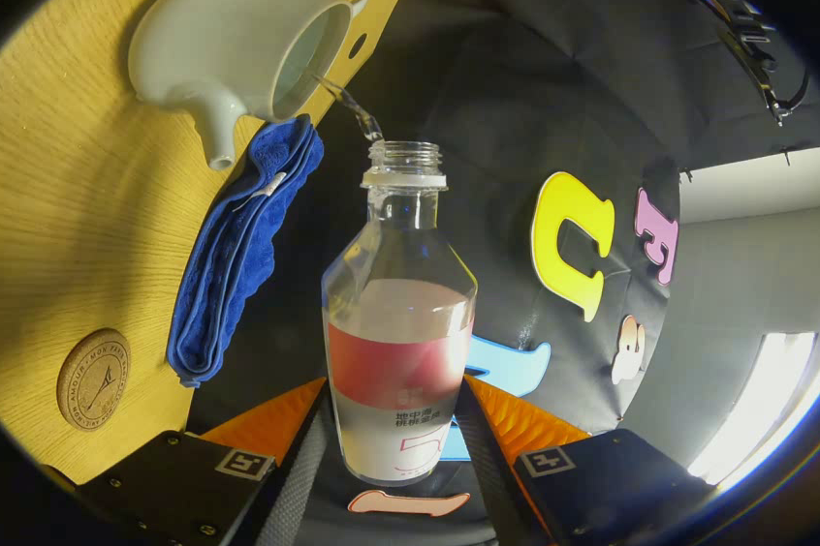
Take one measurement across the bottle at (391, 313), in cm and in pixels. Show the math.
Real size ≈ 5.4 cm
Edges: (322, 313), (473, 313)
Apparent size = 473 - 322 = 151 px
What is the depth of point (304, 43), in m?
0.13
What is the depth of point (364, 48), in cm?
51.5
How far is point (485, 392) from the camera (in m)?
0.12
